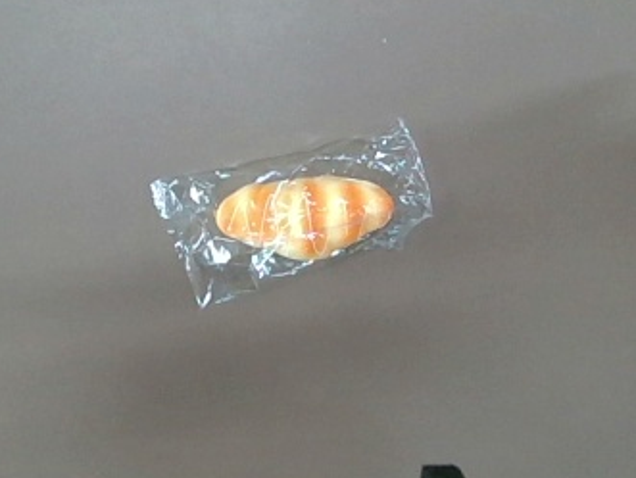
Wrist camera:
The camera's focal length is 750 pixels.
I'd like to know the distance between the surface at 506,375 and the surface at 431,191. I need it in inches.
The distance is about 6.6 in.
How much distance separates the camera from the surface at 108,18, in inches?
Its depth is about 21.3 in.
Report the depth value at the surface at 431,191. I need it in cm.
Maybe 59.7 cm.
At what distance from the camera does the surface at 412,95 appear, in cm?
Maybe 57.9 cm.
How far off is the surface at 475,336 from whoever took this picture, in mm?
Close to 625 mm.
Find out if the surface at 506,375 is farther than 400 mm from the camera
yes
